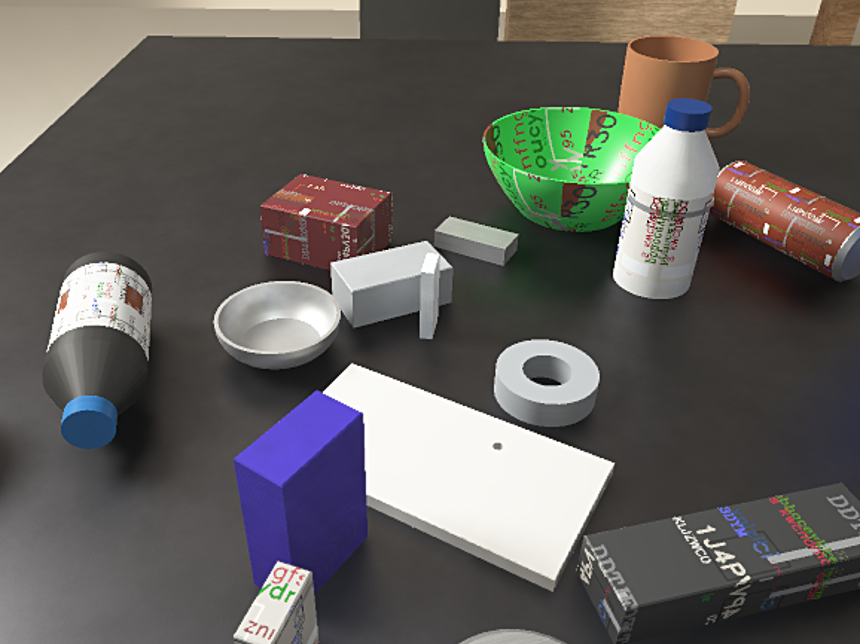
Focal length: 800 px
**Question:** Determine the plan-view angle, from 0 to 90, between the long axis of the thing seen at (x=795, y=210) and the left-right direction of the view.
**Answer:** ~58 deg

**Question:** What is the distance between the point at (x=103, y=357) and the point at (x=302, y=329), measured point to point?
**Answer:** ~6.0 in

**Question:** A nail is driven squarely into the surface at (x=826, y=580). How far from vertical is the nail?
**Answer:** ~90 deg

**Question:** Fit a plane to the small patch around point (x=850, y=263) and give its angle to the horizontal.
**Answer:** ~89 deg

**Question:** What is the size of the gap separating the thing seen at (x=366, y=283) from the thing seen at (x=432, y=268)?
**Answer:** ~0.4 in

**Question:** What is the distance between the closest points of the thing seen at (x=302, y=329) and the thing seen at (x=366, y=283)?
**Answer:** ~0.5 in

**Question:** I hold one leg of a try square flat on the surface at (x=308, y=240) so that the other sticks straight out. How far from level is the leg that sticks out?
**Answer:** ~0 deg

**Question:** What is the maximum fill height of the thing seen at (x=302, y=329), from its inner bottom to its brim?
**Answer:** ~0.9 in

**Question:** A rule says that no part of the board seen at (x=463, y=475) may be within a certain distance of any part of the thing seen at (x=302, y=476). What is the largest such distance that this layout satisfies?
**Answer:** ~0.7 in

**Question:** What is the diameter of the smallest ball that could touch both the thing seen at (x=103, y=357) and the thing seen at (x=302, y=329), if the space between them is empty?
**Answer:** ~1.7 in

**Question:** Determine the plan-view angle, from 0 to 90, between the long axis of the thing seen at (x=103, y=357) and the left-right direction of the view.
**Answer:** ~76 deg

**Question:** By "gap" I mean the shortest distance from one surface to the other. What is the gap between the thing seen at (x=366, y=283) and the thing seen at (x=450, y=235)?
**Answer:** ~1.7 in

